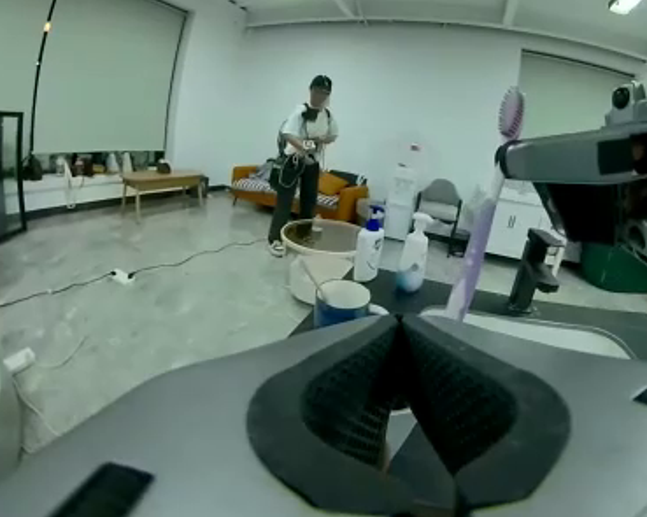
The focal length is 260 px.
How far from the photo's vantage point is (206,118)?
379.7cm

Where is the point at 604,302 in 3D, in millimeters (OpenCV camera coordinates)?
(2674, 653, 1770)

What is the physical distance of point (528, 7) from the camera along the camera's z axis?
1.455 m

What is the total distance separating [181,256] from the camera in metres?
2.285

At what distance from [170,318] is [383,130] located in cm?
303.8

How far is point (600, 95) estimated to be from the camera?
1.689 meters

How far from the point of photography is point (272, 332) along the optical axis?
1.625m

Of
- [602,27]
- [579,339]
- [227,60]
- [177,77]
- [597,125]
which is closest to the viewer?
[579,339]

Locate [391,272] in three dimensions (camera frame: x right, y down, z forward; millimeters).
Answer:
(169, 39, 662)

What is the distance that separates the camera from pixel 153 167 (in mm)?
3439

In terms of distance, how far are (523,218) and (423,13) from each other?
284.3cm

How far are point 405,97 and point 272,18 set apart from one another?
103.35 inches

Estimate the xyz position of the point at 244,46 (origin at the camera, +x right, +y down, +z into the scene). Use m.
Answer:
(-1.585, -3.479, 3.679)

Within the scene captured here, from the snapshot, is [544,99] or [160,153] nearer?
[544,99]

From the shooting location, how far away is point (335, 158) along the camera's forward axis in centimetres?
357.3

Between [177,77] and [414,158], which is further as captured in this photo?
[177,77]

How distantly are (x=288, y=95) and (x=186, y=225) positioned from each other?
7.816 ft

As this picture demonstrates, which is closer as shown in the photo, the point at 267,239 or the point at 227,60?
the point at 267,239

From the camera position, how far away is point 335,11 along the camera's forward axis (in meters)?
2.693

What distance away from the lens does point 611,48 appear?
1.211 metres

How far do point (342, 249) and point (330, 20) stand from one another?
3.229 m

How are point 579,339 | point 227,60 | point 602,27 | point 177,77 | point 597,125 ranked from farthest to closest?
point 227,60 > point 177,77 > point 597,125 > point 602,27 > point 579,339

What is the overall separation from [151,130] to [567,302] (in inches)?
214.13
